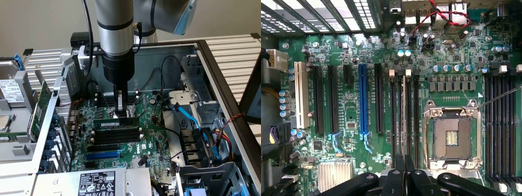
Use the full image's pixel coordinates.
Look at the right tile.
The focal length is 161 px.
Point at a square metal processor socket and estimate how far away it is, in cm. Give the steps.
Pixel: (452, 136)
Endpoints: (451, 117), (451, 159)
Size in the image = 159 - 117 = 42 px
Actual size ≈ 5.7 cm
Depth = focal length · actual size / size in the image = 161 · 5.7 / 42 = 21.9 cm
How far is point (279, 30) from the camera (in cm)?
19.9
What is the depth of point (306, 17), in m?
0.172
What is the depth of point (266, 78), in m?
0.207
